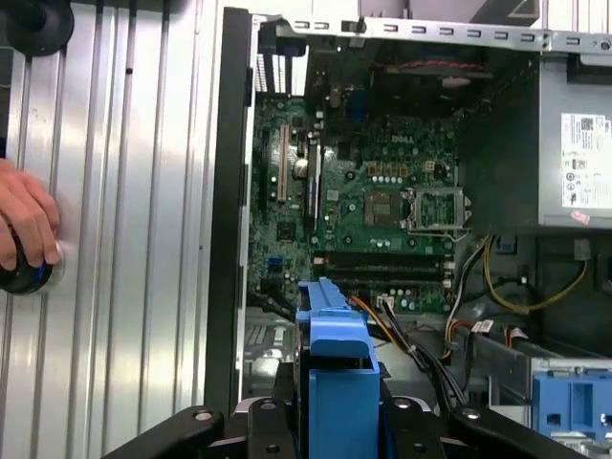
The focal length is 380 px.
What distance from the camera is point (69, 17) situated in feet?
1.501

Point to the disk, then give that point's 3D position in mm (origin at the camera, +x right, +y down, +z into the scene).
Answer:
[335, 374], at (10, 43, 115)

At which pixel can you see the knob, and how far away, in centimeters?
[24,277], 40.0 centimeters

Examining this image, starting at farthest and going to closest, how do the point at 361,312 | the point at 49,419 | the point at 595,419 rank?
the point at 49,419, the point at 361,312, the point at 595,419

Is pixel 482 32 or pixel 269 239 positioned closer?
pixel 482 32

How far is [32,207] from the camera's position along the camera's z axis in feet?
1.311

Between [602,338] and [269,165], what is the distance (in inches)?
14.76

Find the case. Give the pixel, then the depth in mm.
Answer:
(230,191), 279 mm

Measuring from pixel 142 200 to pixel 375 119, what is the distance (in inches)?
11.56

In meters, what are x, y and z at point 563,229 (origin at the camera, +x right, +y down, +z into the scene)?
(0.221, -0.004, 0.319)

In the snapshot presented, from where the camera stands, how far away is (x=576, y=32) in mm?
299

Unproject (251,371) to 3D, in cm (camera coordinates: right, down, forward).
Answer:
(-6.1, 16.0, 44.1)

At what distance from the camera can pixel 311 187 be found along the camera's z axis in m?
0.421

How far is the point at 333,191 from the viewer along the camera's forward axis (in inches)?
17.34

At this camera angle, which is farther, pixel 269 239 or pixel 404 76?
pixel 269 239

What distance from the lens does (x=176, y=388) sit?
1.450 feet

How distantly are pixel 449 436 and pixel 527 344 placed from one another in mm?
318

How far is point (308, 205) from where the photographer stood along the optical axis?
42.5cm

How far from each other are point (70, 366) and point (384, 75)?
0.463 metres

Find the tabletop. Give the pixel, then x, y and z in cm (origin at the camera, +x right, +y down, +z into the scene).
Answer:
(135, 240), at (-20.0, 0.8, 44.8)

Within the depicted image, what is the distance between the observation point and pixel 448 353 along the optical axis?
1.350 feet
